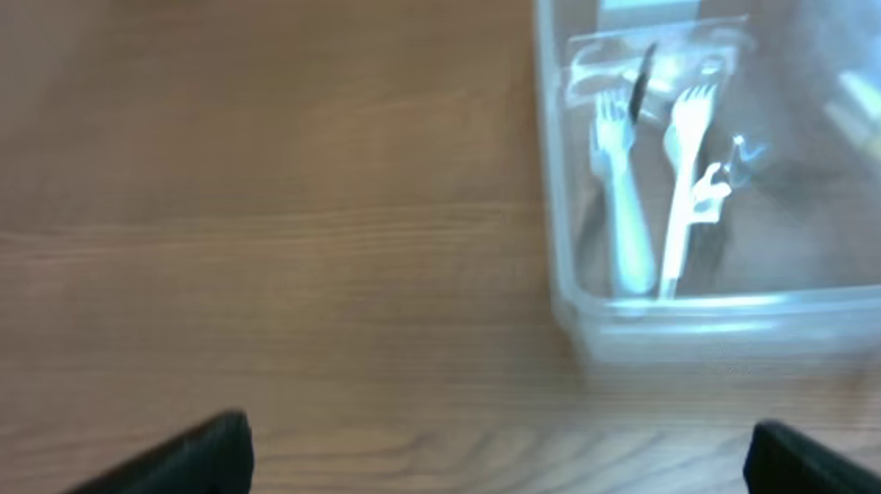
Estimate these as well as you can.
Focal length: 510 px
**Sideways and up-down adjustment to point the claw at the fork at (694, 105) in cm? Positive means right and down.**
[14.5, -0.7]

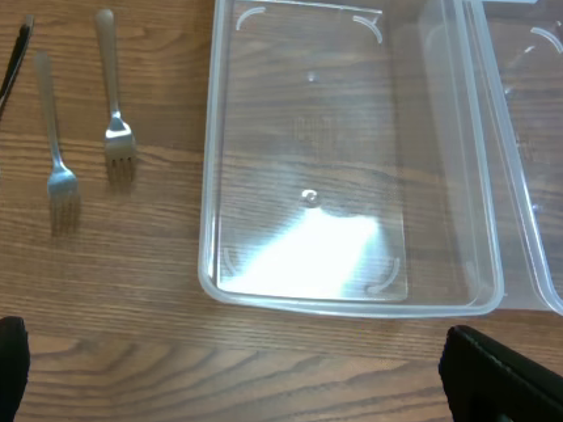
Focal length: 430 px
**Sideways and up-down adjustment to point the claw at the metal handle at (106, 25) in cm? Positive means right and down.**
[-12.5, -3.4]

